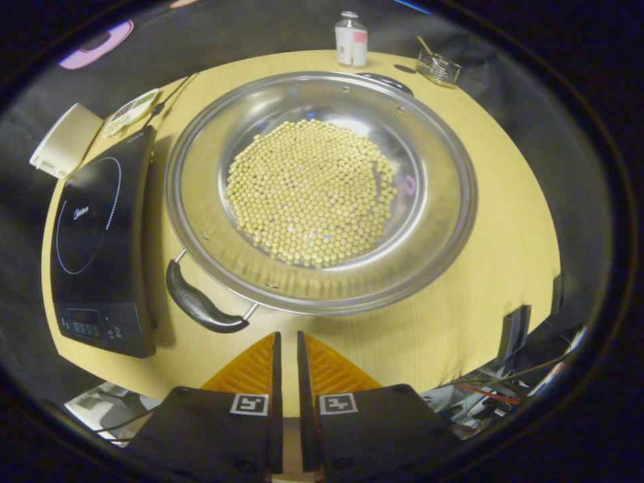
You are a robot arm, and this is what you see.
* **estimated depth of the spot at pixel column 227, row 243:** 17.1 cm.
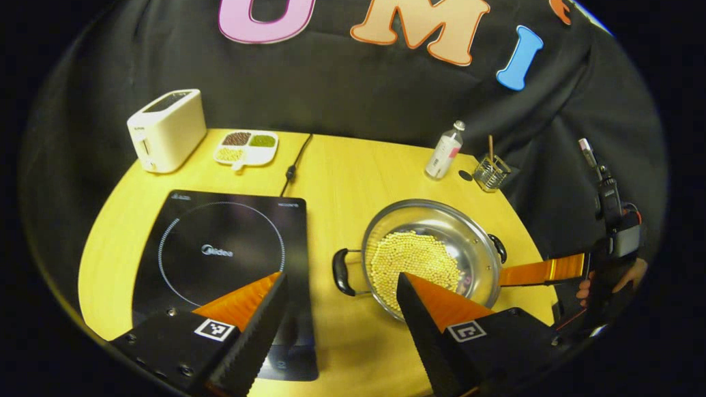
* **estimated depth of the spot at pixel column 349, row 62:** 44.0 cm.
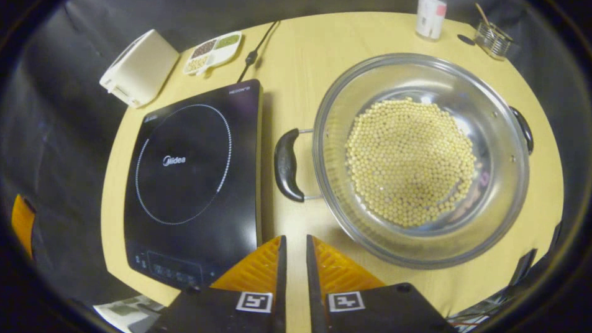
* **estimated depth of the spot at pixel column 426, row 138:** 23.1 cm.
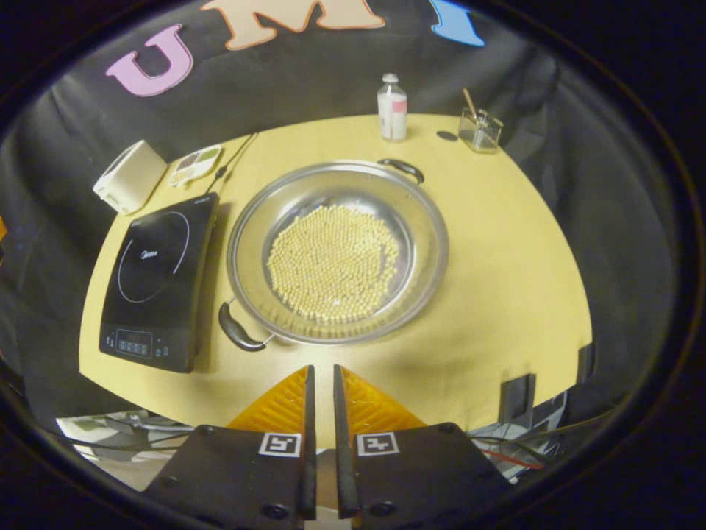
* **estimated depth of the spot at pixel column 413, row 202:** 30.4 cm.
